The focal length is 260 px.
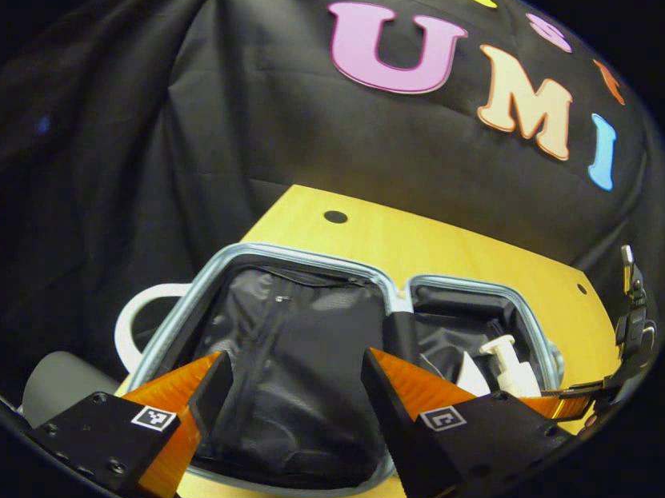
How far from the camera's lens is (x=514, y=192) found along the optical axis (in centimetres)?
55.8

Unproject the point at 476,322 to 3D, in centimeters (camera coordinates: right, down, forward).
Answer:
(22.8, 12.7, 33.9)

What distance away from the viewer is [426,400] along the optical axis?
85 mm

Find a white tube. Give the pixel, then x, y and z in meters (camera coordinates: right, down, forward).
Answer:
[470,374], at (0.173, 0.168, 0.242)

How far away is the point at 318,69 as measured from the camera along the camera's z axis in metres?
0.435

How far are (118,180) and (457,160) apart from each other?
838mm

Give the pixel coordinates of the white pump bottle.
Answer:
[514, 367]

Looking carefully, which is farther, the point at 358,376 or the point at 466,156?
the point at 466,156

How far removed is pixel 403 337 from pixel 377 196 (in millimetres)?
497

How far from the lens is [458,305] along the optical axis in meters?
0.330

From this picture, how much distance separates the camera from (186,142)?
1.868 feet

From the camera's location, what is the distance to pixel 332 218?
1.835 feet

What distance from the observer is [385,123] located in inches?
20.31

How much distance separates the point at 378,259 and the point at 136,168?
25.07 inches

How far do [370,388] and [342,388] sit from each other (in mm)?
104

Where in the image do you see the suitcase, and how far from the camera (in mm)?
[301,254], 320 mm

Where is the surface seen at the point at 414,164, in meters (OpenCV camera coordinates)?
(0.207, -0.233, 0.576)

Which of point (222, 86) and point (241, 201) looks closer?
point (222, 86)

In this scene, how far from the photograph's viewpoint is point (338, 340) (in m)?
0.253

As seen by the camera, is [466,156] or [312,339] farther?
[466,156]
